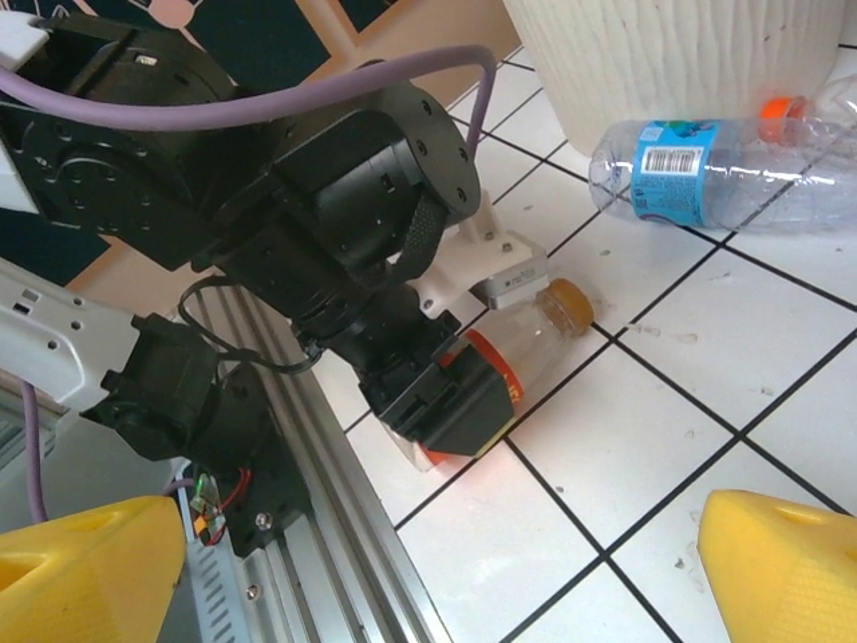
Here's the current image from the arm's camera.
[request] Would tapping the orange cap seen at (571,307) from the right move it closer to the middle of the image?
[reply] yes
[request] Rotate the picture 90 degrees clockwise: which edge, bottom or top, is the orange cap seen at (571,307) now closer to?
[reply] bottom
